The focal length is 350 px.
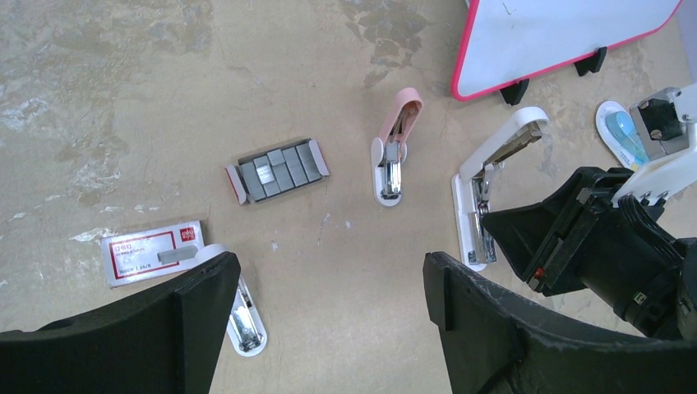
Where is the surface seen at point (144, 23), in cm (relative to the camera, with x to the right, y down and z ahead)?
(-17.6, -14.9, 29.4)

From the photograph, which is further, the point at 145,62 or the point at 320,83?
the point at 320,83

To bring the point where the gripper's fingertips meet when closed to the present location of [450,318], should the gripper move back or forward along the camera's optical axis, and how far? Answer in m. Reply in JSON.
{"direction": "back", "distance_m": 0.030}

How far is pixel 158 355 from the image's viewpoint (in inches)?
3.33

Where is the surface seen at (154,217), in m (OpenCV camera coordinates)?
(-0.160, 0.013, 0.281)

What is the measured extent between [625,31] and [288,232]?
0.498m

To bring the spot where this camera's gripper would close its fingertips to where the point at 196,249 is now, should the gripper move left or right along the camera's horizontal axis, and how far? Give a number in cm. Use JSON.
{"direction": "left", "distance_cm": 11.5}

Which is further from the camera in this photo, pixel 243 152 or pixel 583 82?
pixel 583 82

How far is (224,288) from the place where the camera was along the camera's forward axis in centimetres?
13.0

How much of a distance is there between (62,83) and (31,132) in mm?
44

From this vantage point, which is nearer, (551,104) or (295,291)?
(295,291)

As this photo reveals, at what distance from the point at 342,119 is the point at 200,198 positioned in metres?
0.149

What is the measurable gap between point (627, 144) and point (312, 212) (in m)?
0.447

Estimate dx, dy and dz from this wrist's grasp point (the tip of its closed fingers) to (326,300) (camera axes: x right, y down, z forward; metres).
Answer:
(-0.017, 0.067, 0.174)

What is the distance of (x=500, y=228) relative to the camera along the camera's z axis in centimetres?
31.7

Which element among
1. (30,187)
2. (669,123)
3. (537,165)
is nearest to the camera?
(669,123)

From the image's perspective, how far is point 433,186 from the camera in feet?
1.226

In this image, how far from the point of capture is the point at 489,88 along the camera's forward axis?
36.8cm

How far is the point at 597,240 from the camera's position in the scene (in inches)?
9.18

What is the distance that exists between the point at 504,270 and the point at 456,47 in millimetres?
260

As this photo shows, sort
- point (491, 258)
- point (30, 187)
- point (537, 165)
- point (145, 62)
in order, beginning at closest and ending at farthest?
1. point (30, 187)
2. point (145, 62)
3. point (491, 258)
4. point (537, 165)

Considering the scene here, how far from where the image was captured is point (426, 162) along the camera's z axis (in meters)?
0.374

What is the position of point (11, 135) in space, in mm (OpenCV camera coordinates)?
(-249, -48, 255)

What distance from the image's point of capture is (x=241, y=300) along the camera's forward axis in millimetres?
284

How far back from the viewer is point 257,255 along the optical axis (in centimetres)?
30.5

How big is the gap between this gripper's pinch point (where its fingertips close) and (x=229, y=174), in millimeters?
179

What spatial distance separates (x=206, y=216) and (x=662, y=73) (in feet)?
2.221
